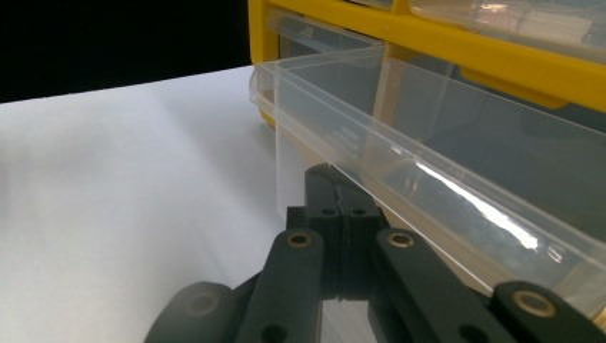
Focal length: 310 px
Q: is pixel [209, 130] more distant from the lens than pixel [182, 80]
A: No
Q: camera to pixel [116, 95] distance pls
Answer in a sentence.
A: Along the camera's viewing axis, pixel [116, 95] is 33.7 centimeters out.
Q: How long would a straight line from pixel [209, 130] to pixel [157, 209] be? Answer in a sentence.
A: The Euclidean distance from pixel [209, 130] to pixel [157, 209] measures 10.3 centimeters.
Q: Relative to the camera, is pixel [143, 230] nearer than pixel [242, 123]?
A: Yes
Q: Which is closer to the camera if you compare pixel [157, 209] and pixel [72, 133]? Answer in a sentence.
A: Pixel [157, 209] and pixel [72, 133] differ in depth, and the closer of them is pixel [157, 209].
